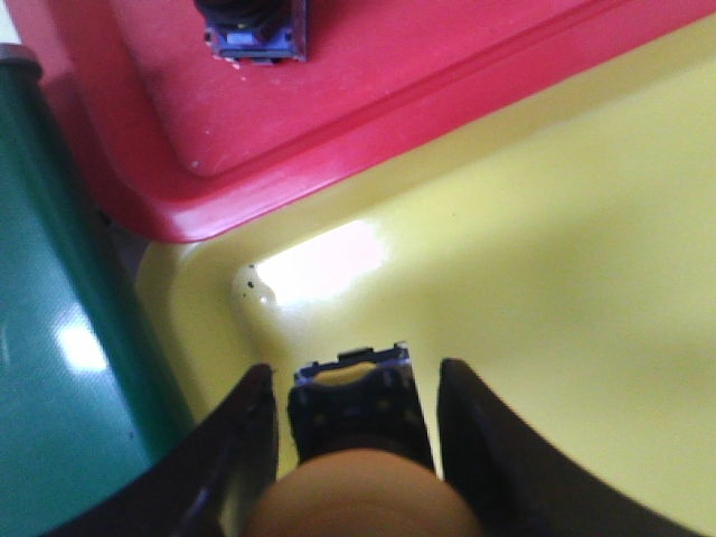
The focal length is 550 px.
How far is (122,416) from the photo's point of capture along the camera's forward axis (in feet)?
0.497

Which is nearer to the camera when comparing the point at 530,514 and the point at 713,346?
the point at 530,514

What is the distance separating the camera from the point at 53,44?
0.182 metres

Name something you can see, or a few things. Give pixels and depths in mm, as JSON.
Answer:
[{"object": "yellow button", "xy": [359, 492], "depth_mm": 84}, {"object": "red tray", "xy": [382, 88], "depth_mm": 207}, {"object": "yellow tray", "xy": [549, 245], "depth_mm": 202}]

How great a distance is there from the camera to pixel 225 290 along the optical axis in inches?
8.22

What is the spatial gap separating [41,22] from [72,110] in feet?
0.101

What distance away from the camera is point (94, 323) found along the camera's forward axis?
15.2 centimetres

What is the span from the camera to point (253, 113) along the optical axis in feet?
0.697

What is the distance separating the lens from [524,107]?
0.641ft

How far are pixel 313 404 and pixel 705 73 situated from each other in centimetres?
18.3

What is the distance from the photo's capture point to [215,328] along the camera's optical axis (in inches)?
7.79

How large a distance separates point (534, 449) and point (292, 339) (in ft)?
0.469

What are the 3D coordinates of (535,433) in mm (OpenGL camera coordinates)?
(28, -27, -85)

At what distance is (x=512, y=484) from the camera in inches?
2.79

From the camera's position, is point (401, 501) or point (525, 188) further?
point (525, 188)

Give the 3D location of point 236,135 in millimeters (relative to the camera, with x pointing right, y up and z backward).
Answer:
(-45, 46, -212)

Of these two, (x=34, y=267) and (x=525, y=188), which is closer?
(x=34, y=267)

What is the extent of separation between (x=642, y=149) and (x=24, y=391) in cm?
21.2
